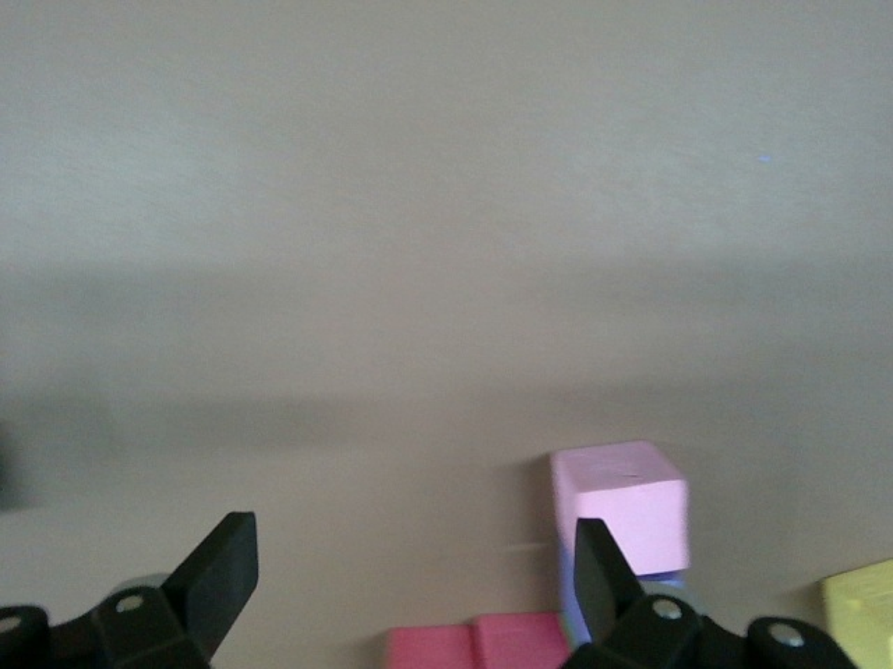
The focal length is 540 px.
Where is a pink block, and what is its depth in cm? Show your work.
Location: (512, 640)
Opposite edges: (476, 641), (565, 641)
Apparent span = 565 - 476 = 89 px
Real span ~ 6.0 cm
Depth = focal length * real span / apparent span = 540 * 6.0 / 89 = 36.4 cm
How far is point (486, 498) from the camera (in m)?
0.368
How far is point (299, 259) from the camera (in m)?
0.329
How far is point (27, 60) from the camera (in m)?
0.299
